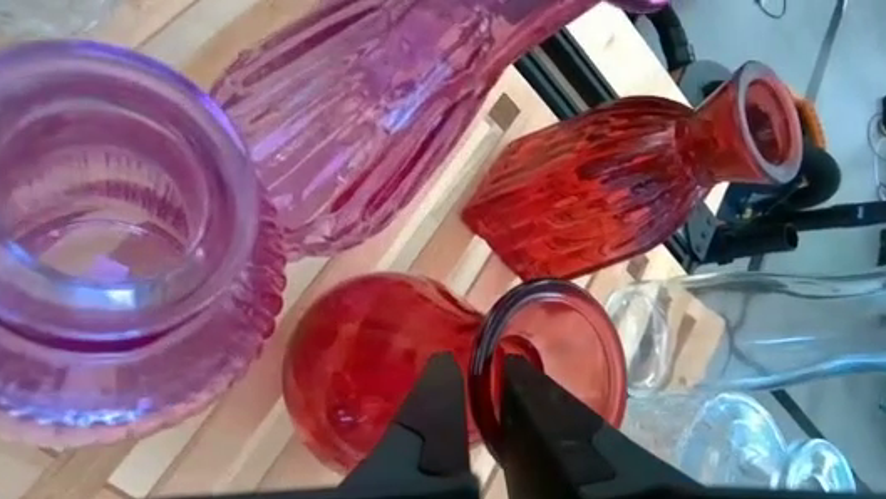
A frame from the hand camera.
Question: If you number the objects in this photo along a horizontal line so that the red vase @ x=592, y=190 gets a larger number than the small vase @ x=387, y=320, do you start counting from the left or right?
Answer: Left.

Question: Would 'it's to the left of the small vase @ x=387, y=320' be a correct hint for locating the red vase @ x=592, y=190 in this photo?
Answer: No.

